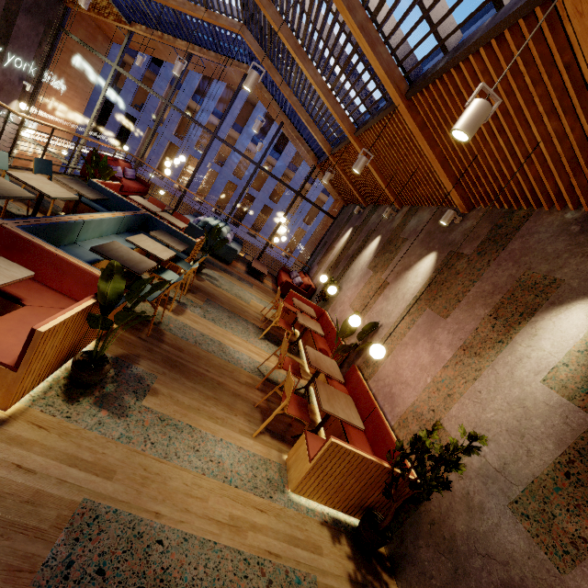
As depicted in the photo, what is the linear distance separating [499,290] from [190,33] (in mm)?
12434

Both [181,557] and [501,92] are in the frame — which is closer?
[181,557]

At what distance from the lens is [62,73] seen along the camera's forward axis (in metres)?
11.4

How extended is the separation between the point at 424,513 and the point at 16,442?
367 cm

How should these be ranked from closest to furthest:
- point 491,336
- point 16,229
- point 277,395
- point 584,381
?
1. point 584,381
2. point 16,229
3. point 491,336
4. point 277,395

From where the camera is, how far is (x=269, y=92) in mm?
11320

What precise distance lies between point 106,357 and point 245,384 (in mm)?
1998

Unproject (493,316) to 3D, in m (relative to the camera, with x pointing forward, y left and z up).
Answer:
(3.53, -2.40, -0.27)

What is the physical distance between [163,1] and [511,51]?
9.56 meters

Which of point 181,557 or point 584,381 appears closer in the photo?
point 181,557

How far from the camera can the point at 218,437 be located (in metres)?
3.21

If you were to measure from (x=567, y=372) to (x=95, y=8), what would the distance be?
50.9 ft

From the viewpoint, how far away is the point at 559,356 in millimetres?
2705

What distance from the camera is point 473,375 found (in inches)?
132

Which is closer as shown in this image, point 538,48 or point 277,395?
point 538,48

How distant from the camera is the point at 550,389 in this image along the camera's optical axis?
264cm

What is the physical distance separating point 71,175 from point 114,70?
17.6 feet

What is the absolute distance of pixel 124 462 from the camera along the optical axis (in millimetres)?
2424

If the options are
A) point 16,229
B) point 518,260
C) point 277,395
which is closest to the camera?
point 16,229

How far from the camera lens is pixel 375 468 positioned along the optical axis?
3100mm

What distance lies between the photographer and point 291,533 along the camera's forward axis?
2.74 meters

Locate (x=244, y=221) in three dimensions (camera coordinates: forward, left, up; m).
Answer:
(29.09, 4.86, 7.14)

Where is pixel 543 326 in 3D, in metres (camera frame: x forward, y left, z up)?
(2.97, -2.52, -0.33)
